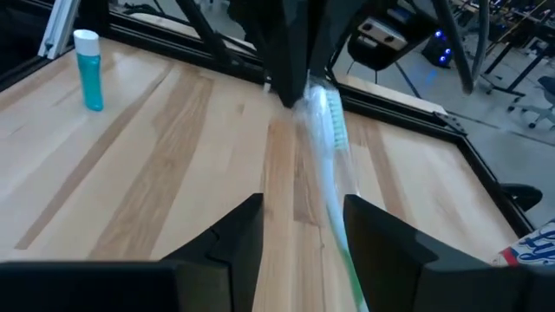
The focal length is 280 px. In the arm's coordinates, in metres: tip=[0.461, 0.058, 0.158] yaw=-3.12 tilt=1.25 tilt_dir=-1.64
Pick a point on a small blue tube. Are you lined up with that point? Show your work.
Small blue tube: at (88, 69)
Spot straight below the gripper: below the picture
Offset right in the picture ≈ -0.208 m
Offset up in the picture ≈ 0.238 m
Picture right, in the arm's axes = (cos(yaw), sin(yaw)) = (cos(-3.12), sin(-3.12)) = (-1.000, -0.022)
Picture up, in the arm's axes = (-sin(yaw), cos(yaw)) = (0.022, -1.000)
Move = offset right · picture right + offset up · picture up = -0.208 · (-1.000, -0.022) + 0.238 · (0.022, -1.000) = (0.213, -0.233) m
Target = tip + move = (0.461, 0.058) + (0.213, -0.233) = (0.674, -0.175) m
Length of the move = √(0.213² + (-0.233)²) = 0.316 m
Lined up (within 0.02 m)? 0.316 ≥ 0.02, so no
